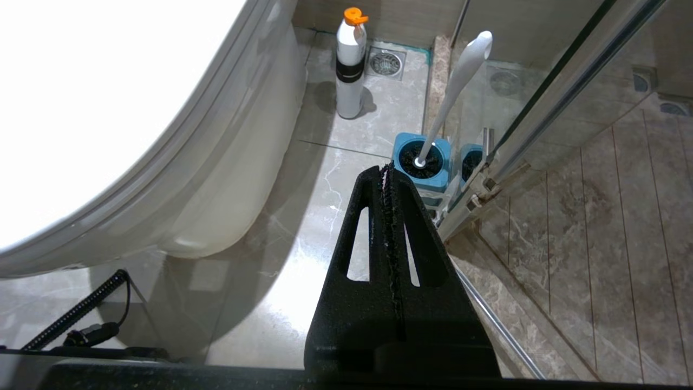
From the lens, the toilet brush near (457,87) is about 40.9cm away.
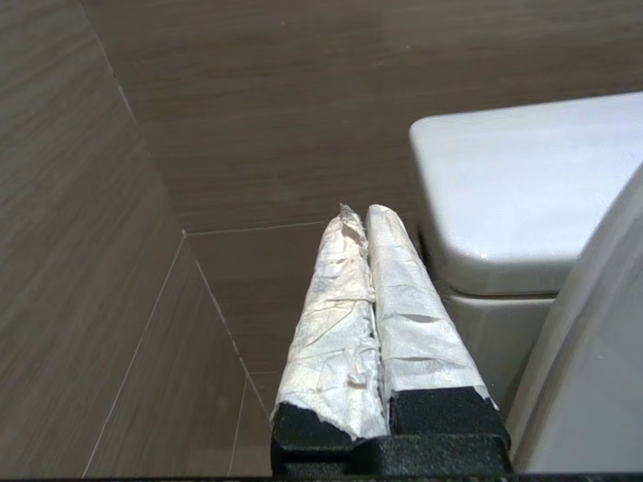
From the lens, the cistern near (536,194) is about 26.9cm away.
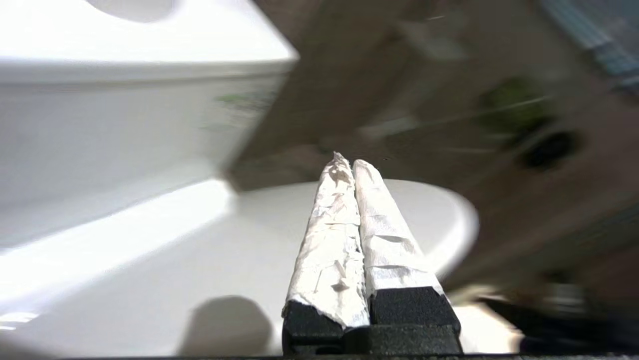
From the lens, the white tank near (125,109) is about 35.1cm away.
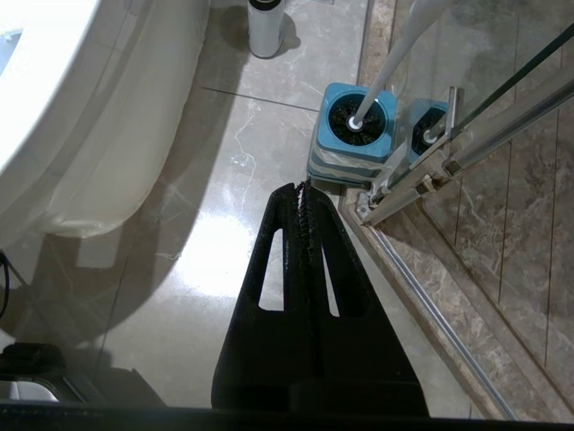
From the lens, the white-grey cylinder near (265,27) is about 61.7cm away.
